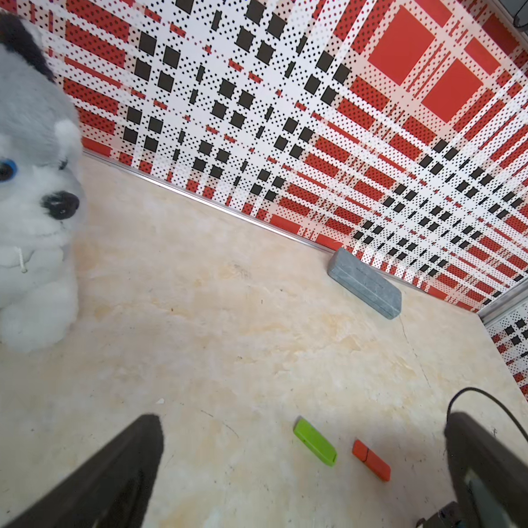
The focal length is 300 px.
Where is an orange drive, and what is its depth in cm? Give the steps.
Position in the image: (371, 459)
Endpoints: (354, 444), (390, 477)
Size in the image = √((390 − 354)² + (477 − 444)²) = 49 px
Real size ≈ 5.9 cm
Depth = focal length × real size ÷ size in the image = 300 × 5.9 ÷ 49 = 36.1 cm
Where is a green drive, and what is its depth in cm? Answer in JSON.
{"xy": [314, 440], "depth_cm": 34.8}
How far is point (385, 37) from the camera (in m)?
0.417
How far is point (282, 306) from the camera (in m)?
0.466
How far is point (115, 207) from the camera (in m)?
0.413
